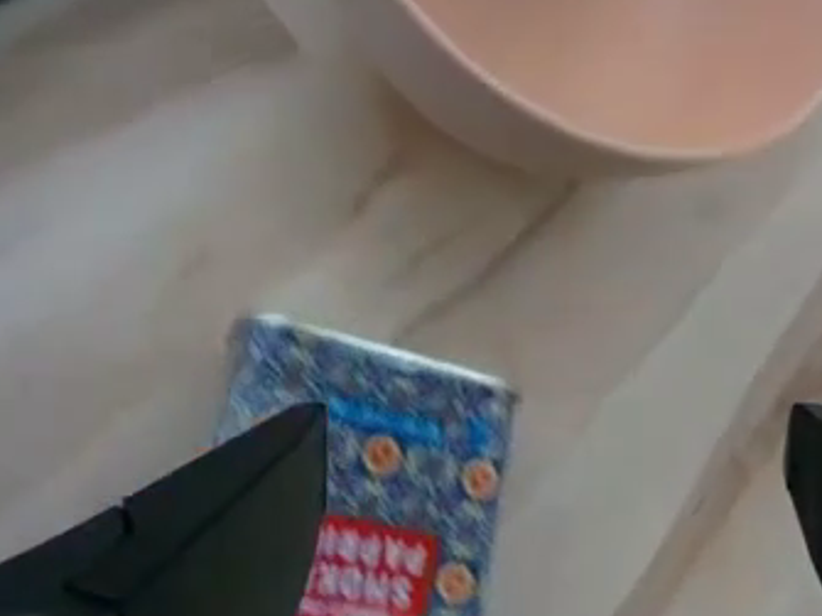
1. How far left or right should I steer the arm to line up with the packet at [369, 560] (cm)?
3.5 cm left
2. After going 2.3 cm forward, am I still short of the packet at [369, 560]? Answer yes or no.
yes
